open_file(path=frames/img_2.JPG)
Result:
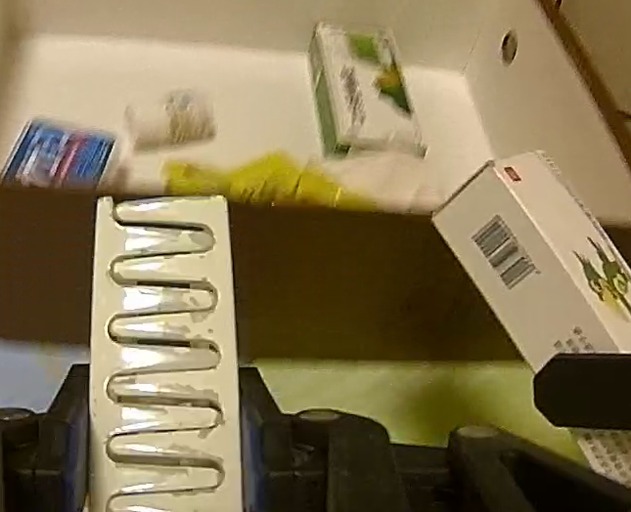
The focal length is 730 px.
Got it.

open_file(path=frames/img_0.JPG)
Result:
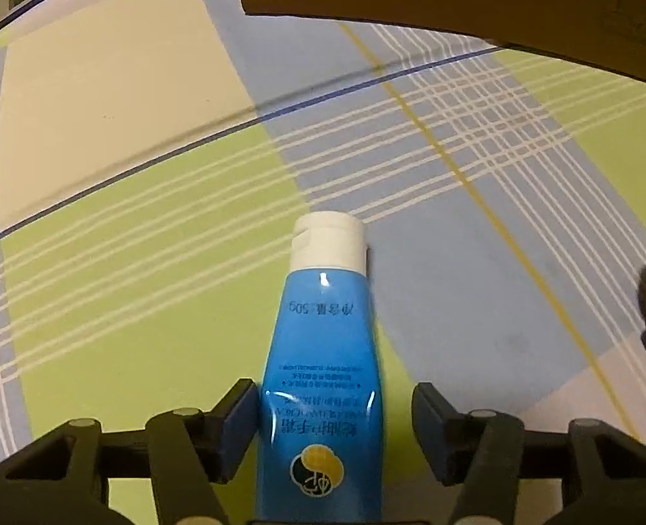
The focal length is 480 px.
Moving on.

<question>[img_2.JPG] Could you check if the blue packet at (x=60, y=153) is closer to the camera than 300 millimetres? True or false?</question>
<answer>false</answer>
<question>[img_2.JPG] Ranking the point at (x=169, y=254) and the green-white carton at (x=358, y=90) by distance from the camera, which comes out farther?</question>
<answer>the green-white carton at (x=358, y=90)</answer>
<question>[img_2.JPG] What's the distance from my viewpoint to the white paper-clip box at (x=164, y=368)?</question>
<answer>131 millimetres</answer>
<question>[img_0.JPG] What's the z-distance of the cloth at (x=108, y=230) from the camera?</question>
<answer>203 millimetres</answer>
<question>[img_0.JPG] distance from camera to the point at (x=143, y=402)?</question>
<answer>169 millimetres</answer>
